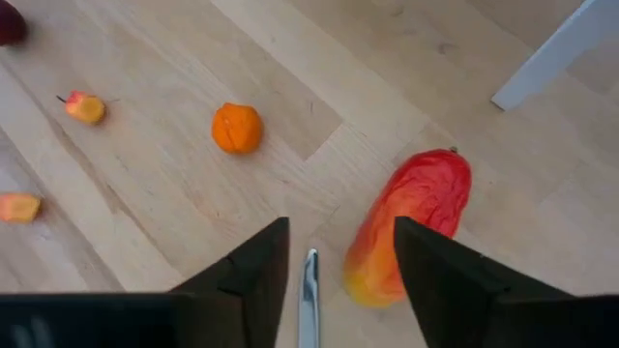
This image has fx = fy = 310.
The elongated red-yellow fruit near (414, 191): less than 7.9 cm from camera? Reply YES or NO. NO
Would the spot at (162, 177) be more than 20 cm from the camera in this shot? Reply YES or NO. YES
distance from camera to the spot at (341, 61)? 26.7 cm
